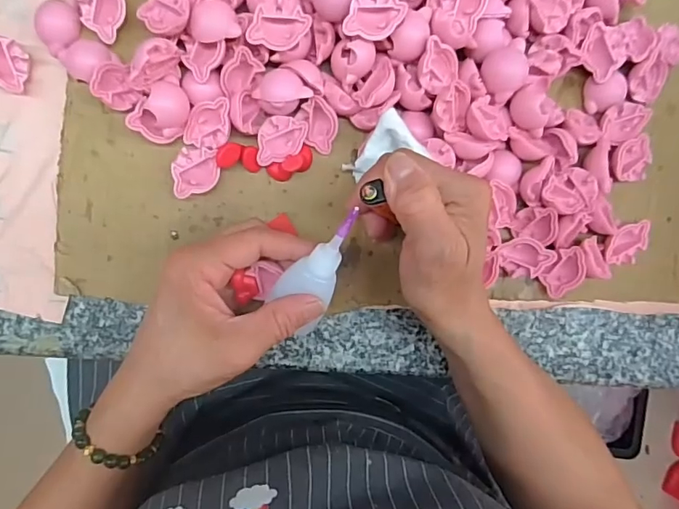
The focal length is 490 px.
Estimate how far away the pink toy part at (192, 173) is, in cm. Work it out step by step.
Edge pixels: (186, 146), (186, 198)
Real size ≈ 3.3 cm
Size in the image = 198 − 146 = 52 px
Depth = focal length × real size / size in the image = 490 × 3.3 / 52 = 31.1 cm
